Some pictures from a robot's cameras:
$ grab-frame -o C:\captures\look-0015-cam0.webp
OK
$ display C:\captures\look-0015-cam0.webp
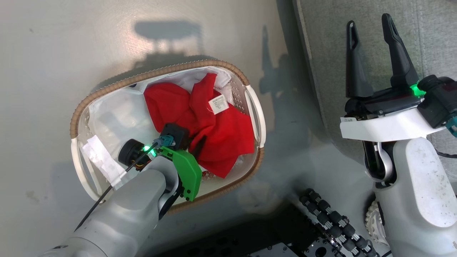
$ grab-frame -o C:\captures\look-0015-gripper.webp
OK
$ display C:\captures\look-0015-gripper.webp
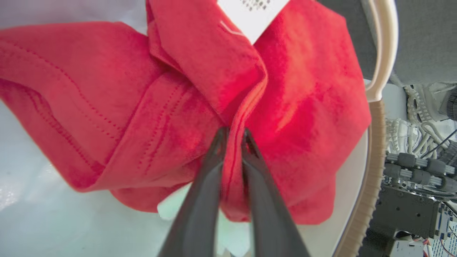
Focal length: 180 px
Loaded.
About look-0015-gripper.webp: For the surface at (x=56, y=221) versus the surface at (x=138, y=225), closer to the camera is the surface at (x=56, y=221).
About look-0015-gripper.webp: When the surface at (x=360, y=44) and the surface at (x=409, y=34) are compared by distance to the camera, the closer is the surface at (x=409, y=34).
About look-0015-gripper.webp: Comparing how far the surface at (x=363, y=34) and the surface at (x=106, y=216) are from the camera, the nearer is the surface at (x=106, y=216).
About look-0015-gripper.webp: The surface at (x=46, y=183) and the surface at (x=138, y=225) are 3.0 inches apart.
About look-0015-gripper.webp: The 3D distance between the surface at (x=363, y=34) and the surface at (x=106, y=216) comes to 13.9 inches.
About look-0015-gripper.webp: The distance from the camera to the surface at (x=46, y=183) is 4.7 inches.
